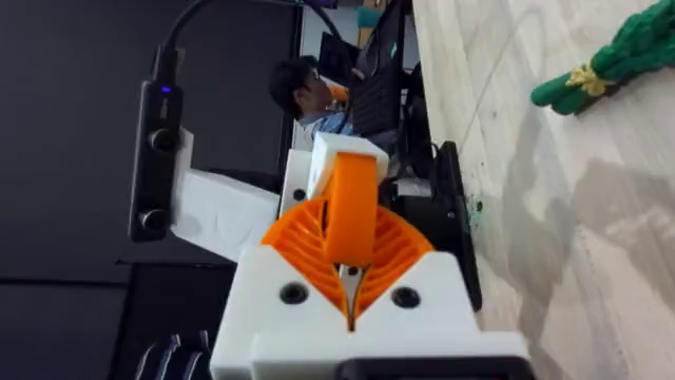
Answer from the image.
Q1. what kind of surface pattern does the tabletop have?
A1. pale wood grain

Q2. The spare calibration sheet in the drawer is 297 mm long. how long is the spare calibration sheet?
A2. 297 mm

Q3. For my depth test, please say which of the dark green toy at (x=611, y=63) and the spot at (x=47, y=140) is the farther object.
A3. the spot at (x=47, y=140)

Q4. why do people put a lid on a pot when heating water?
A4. It keeps the heat in, so the water boils sooner.

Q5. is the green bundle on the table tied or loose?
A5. It's tied near one end with something yellow.

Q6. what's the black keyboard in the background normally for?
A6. typing on a computer

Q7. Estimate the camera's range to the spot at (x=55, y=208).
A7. 8.3ft

